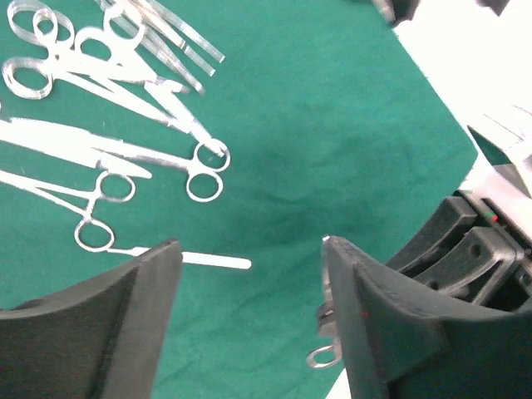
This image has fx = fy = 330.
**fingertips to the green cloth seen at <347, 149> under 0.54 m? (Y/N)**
Y

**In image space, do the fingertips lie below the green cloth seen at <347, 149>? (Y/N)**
Y

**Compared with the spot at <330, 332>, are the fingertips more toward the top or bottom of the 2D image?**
top

